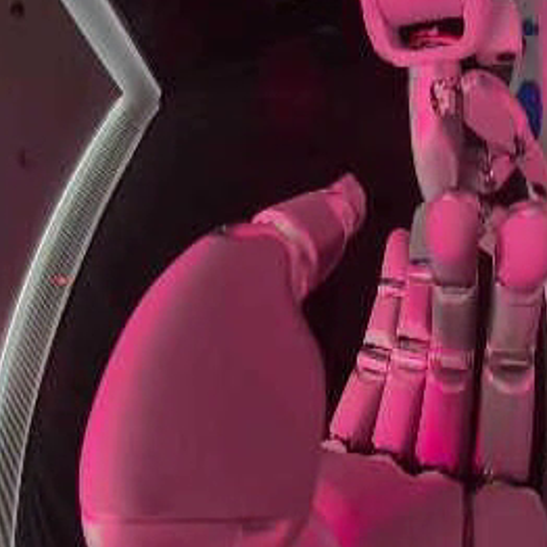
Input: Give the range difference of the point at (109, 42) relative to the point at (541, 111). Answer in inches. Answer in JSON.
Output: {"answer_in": 28.1}
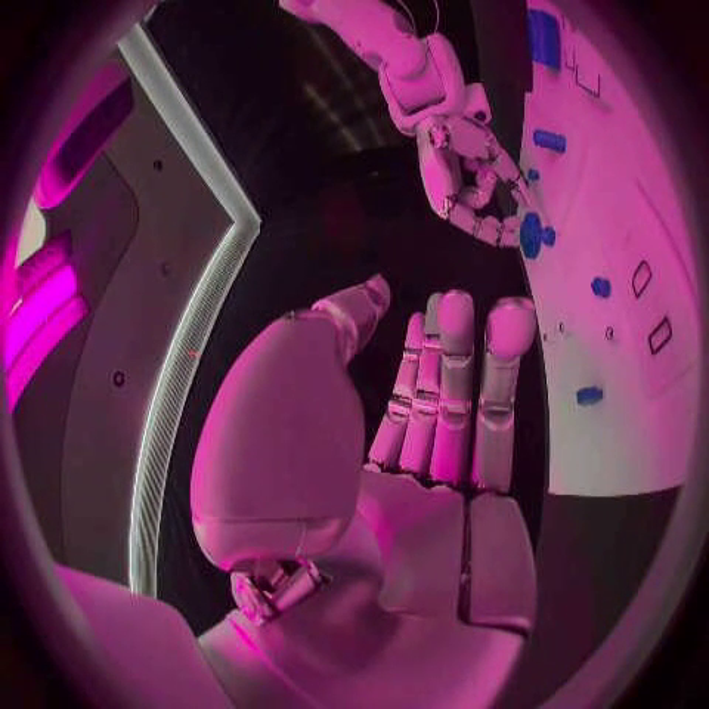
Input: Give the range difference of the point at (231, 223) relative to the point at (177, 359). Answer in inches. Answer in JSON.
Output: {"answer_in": 5.5}
